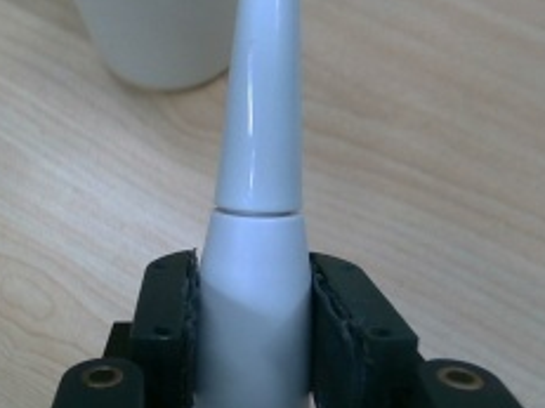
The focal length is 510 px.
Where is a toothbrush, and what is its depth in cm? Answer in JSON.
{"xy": [251, 369], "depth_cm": 8.9}
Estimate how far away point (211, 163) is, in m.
0.20
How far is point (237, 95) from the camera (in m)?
0.09
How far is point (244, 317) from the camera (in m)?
0.09
